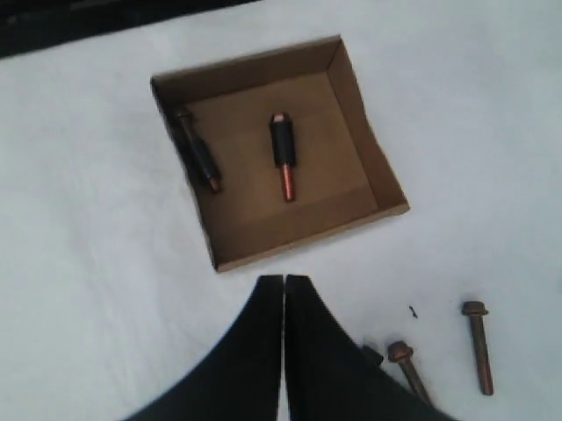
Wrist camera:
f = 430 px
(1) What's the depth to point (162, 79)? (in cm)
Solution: About 33.0 centimeters
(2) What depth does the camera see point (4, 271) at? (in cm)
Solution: About 32.0 centimeters
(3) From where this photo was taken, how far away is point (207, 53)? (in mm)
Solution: About 387 millimeters
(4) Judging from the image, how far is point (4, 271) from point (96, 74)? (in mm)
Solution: About 170 millimeters
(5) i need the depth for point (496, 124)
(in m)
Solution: About 0.423 meters
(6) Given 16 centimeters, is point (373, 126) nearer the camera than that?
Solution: No
